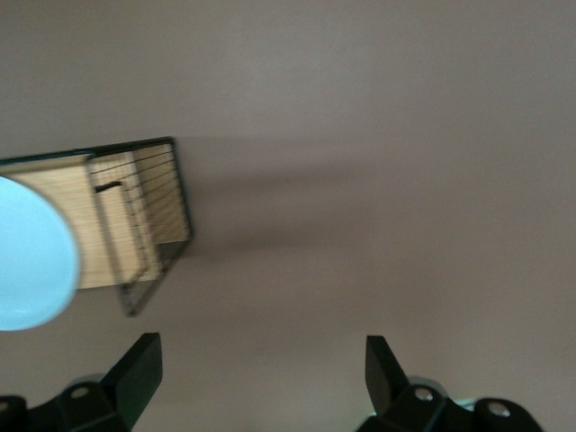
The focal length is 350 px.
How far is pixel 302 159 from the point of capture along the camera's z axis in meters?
0.530

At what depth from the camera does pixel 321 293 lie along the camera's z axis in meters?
0.594

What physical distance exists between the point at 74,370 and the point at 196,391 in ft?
0.735

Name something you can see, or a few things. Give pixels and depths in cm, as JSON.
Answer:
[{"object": "light blue plate", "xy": [28, 252], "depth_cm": 38.0}]

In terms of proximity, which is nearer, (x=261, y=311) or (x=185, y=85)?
(x=185, y=85)

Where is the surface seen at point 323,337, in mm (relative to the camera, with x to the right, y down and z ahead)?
(59, 213, 618)

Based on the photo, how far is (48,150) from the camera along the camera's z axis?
519 millimetres

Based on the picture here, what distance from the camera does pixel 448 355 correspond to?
2.080ft

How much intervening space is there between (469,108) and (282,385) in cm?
56.7

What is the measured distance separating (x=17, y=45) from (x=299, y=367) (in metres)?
0.666

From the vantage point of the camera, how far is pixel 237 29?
47.9 cm

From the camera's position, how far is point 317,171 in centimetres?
53.6

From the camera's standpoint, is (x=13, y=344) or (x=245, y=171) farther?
(x=13, y=344)

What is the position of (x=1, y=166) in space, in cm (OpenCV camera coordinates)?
(-30.7, -5.4, 36.7)

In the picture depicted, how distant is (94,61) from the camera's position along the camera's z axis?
1.598 feet

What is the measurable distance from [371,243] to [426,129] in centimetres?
19.6

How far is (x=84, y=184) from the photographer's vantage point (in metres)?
0.372

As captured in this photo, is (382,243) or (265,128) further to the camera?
(382,243)
